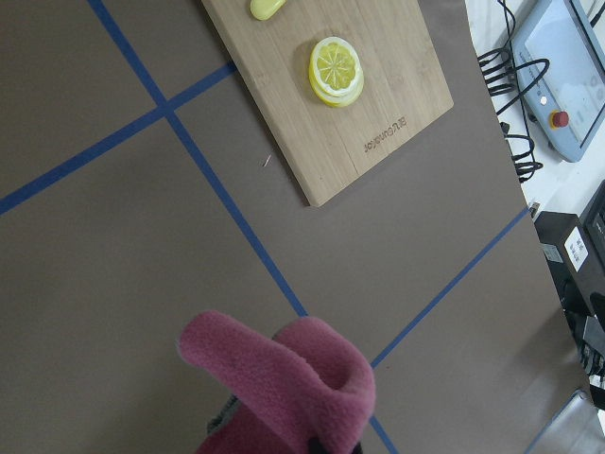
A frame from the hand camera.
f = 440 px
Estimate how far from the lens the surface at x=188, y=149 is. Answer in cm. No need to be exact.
Around 42 cm.
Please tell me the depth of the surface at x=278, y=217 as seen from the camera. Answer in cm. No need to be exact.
Roughly 47 cm.
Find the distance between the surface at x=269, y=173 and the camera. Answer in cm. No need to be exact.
Somewhere near 46 cm.
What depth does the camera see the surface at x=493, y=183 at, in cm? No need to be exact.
I'd estimate 64 cm.
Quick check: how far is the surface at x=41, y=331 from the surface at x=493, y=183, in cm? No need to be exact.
Close to 59 cm.
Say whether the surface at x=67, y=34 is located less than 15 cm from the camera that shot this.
No
